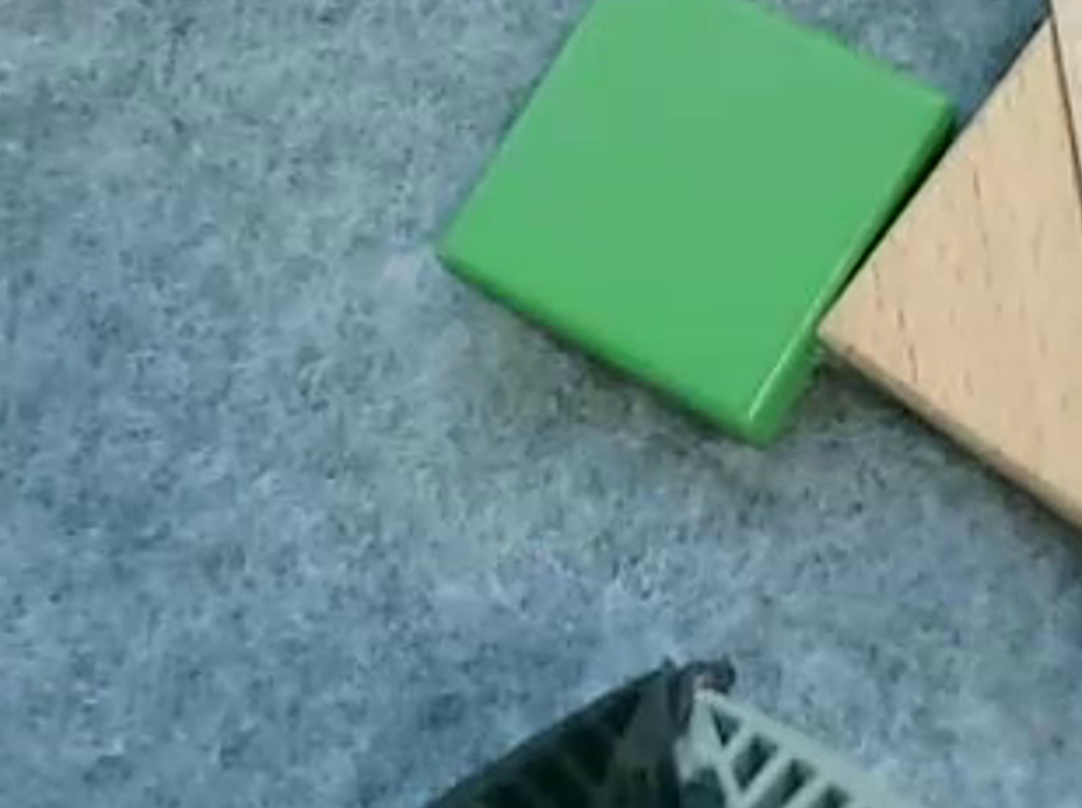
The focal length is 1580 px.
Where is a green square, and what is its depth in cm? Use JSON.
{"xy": [702, 166], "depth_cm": 14.5}
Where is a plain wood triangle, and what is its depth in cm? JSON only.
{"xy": [975, 306], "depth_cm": 13.8}
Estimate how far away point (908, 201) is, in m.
0.14
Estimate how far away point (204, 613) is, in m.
0.16
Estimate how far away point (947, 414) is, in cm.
13.7
